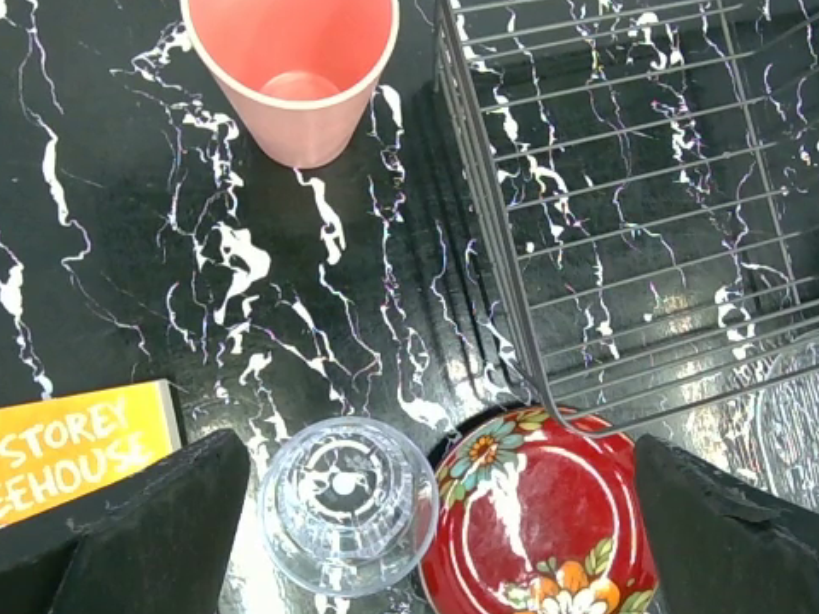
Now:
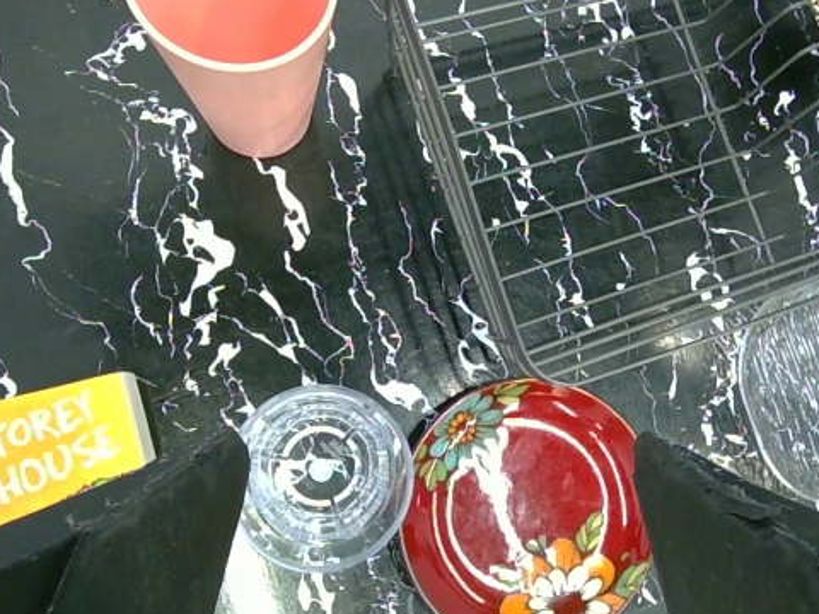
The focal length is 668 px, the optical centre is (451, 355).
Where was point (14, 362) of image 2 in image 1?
[51, 361]
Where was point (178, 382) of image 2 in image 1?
[209, 390]
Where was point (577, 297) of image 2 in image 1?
[605, 326]
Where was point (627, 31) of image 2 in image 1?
[676, 56]
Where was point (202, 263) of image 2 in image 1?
[237, 272]
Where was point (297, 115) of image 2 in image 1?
[342, 135]
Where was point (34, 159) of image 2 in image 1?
[77, 158]
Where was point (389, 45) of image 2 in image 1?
[434, 61]
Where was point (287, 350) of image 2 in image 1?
[317, 363]
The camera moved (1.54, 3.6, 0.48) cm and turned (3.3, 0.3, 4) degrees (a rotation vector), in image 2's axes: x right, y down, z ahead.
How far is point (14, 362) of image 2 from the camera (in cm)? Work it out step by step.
In image 1: (51, 361)
Lens distortion: small
Corrected for the turn = (51, 361) rotated by (-3.3, -0.3, -4) degrees = (48, 428)
Disparity in y = 428 - 362 = 66 px
Pixels from centre = 428 - 355 = 73 px
Depth = (focal length × move down - pixels from centre × move ahead) / disparity = (668 × 3.6 - 73 × 0.48) / 66 = (2404.8 - 35.04) / 66 = 2369.76 / 66 = 35.9 cm
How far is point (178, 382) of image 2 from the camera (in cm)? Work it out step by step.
In image 1: (209, 390)
Lens distortion: small
Corrected for the turn = (209, 390) rotated by (-3.3, -0.3, -4) degrees = (208, 446)
Disparity in y = 446 - 382 = 64 px
Pixels from centre = 446 - 355 = 91 px
Depth = (focal length × move down - pixels from centre × move ahead) / disparity = (668 × 3.6 - 91 × 0.48) / 64 = (2404.8 - 43.68) / 64 = 2361.12 / 64 = 36.9 cm
